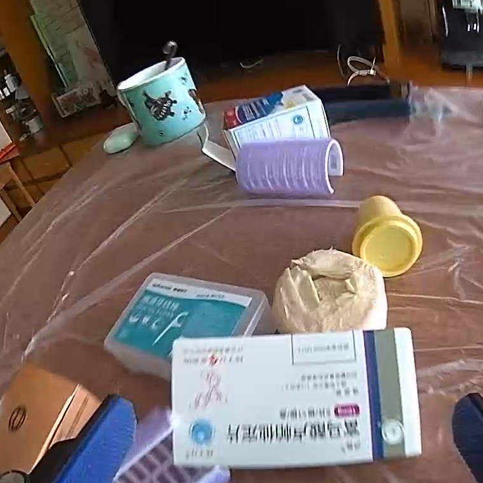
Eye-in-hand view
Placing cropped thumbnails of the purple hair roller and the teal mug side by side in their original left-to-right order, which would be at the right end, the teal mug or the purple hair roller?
the purple hair roller
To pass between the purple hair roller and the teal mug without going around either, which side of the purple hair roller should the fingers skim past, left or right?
left
